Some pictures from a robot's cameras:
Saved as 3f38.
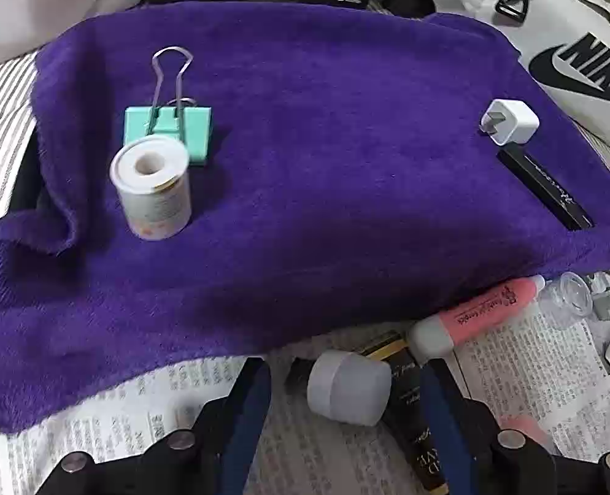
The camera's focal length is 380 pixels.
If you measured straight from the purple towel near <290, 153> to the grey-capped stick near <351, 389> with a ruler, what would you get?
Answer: about 4.7 inches
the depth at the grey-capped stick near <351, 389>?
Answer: about 4.3 inches
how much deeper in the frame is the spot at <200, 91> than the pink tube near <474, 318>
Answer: about 2.3 inches
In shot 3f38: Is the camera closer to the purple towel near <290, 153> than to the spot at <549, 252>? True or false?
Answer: false
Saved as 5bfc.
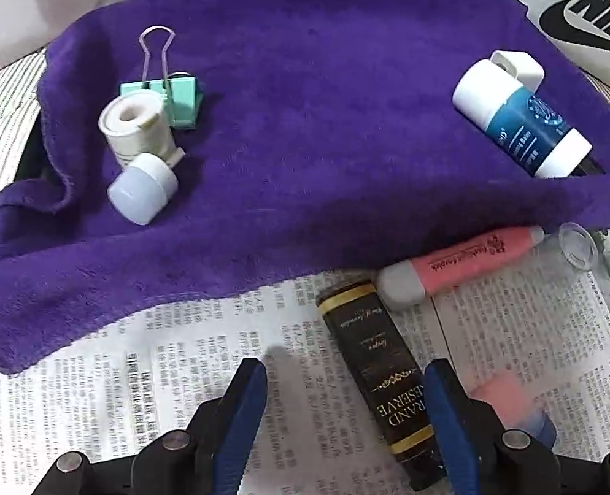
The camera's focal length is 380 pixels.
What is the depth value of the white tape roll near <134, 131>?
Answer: about 5.4 inches
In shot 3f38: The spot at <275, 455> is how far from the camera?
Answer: about 4.5 inches
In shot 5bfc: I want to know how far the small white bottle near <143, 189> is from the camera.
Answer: about 5.4 inches
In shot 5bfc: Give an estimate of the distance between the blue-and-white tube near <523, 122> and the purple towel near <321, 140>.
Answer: about 4.0 inches
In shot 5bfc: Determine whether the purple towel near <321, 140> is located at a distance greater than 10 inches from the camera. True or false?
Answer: false
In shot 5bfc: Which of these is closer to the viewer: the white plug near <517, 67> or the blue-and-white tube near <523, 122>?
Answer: the blue-and-white tube
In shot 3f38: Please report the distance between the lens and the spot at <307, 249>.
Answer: about 6.1 inches
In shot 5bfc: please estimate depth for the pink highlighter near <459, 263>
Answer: about 5.4 inches
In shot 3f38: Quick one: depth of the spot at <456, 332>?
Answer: about 5.3 inches
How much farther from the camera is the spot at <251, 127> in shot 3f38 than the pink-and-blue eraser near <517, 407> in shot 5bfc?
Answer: 3.3 inches
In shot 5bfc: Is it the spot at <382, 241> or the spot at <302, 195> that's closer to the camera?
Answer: the spot at <382, 241>
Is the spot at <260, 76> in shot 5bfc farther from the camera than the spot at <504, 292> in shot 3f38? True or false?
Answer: true
